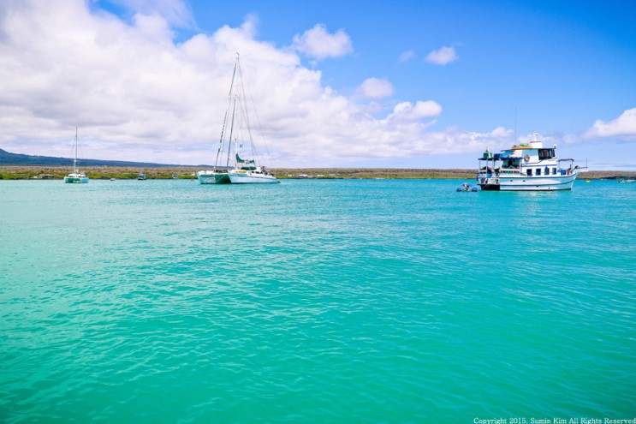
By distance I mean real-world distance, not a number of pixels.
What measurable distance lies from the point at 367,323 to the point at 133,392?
876 centimetres

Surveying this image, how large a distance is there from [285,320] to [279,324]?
397 millimetres

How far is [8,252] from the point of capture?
2806cm

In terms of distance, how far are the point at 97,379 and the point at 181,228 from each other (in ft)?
100.0

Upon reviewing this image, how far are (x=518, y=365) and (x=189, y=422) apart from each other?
10363 millimetres

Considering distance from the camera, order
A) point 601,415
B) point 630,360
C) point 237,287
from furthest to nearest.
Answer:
point 237,287 → point 630,360 → point 601,415

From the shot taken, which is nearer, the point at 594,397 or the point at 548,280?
the point at 594,397

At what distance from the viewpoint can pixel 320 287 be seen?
19.9 metres

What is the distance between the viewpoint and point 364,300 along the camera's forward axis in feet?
58.9

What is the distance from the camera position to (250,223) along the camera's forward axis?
44094mm

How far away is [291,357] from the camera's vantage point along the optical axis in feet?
41.1

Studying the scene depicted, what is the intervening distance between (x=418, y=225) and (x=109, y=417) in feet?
125

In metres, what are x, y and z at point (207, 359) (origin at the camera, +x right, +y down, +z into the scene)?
(-3.75, 4.99, 12.41)

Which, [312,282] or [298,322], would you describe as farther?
[312,282]

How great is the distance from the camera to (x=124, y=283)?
20578mm

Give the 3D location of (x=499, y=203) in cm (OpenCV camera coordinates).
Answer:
(3513, -166, 7081)

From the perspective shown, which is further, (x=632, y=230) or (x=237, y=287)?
(x=632, y=230)

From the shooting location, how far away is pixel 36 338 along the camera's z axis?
45.3 ft

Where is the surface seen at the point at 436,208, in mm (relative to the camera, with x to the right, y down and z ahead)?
(20483, -589, 62969)

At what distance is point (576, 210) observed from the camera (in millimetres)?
60500

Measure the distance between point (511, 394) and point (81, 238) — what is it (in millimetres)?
35840

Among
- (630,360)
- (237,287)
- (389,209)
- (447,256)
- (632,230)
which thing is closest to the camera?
(630,360)

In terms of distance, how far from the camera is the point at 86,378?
36.9ft
